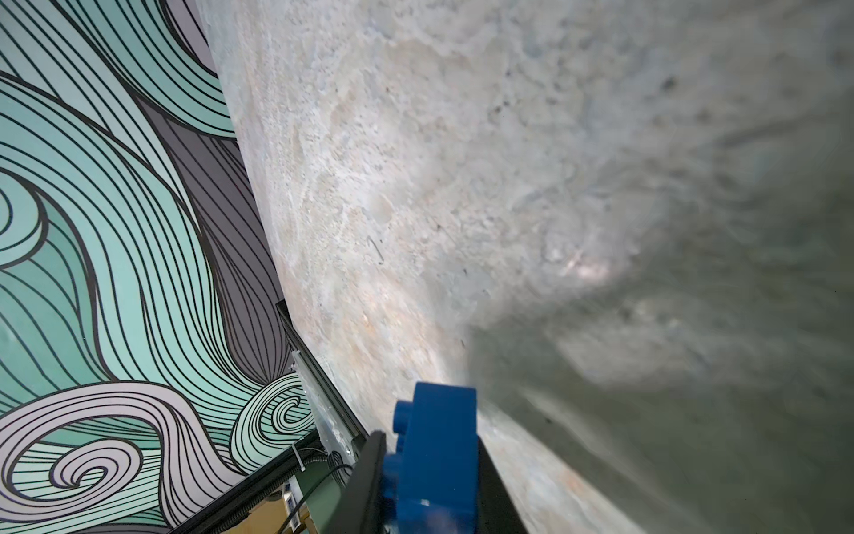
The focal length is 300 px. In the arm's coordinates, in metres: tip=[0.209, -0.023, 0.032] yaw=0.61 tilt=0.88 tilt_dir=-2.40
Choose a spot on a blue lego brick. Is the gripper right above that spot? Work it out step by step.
Blue lego brick: pixel (443, 416)
Going straight down, the gripper lands at: (476, 393)
Error right in the picture ≈ 0.007 m (as if seen from straight overhead; perspective puts the point's pixel left of the landing spot)
Error up in the picture ≈ 0.018 m (as if seen from straight overhead; perspective puts the point's pixel below the landing spot)
Picture right, in the arm's axes = (cos(yaw), sin(yaw)) = (cos(0.61), sin(0.61)) = (0.820, 0.573)
Picture up, in the arm's axes = (-sin(yaw), cos(yaw)) = (-0.573, 0.820)
Move = error right * picture right + error up * picture up = 0.007 * (0.820, 0.573) + 0.018 * (-0.573, 0.820) = (-0.005, 0.019) m
New position = tip + move = (0.209, -0.023) + (-0.005, 0.019) = (0.204, -0.004) m
Distance to move = sqrt((-0.005)^2 + 0.019^2) = 0.01965 m
Lined up (within 0.02 m)? 0.01965 < 0.02, so yes
